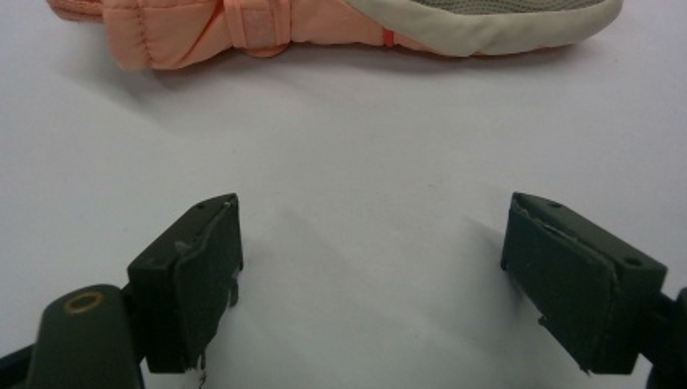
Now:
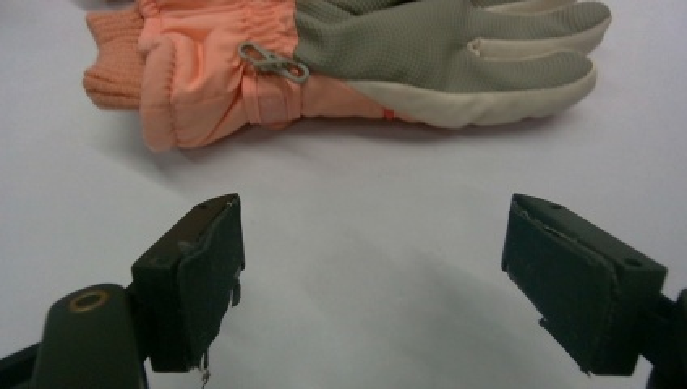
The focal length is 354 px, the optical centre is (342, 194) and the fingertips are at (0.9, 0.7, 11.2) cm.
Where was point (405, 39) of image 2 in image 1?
out of view
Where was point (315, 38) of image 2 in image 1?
out of view
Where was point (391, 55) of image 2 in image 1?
out of view
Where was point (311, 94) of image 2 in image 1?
[302, 8]
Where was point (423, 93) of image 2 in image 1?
[428, 10]
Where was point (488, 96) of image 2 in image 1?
[500, 17]
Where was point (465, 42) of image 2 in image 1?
out of view
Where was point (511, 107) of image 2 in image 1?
[525, 32]
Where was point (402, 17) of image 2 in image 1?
out of view
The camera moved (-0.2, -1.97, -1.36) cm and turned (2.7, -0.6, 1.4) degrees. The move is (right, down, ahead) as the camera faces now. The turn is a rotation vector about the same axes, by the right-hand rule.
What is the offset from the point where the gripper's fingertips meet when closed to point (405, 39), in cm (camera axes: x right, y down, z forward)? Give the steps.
Match in image 1: out of view, so can't triangulate
Depth ≈ 13.7 cm
Right of the camera = (x - centre x) × depth / focal length = (405 - 342) × 13.7 / 354 = 2.4 cm
Down from the camera = (y - centre y) × depth / focal length = (39 - 194) × 13.7 / 354 = -6.0 cm
Offset = (right, down, depth) - fingertips = (2.4, -6.0, 13.7) - (0.9, 0.7, 11.2) = (1.5, -6.7, 2.5) cm
Between the fingers? no
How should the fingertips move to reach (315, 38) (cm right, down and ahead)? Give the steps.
Match in image 1: out of view, so can't triangulate
Depth ≈ 13.5 cm
Right of the camera = (x - centre x) × depth / focal length = (315 - 342) × 13.5 / 354 = -1.0 cm
Down from the camera = (y - centre y) × depth / focal length = (38 - 194) × 13.5 / 354 = -5.9 cm
Offset = (right, down, depth) - fingertips = (-1.0, -5.9, 13.5) - (0.9, 0.7, 11.2) = (-1.9, -6.6, 2.3) cm
Between the fingers? no
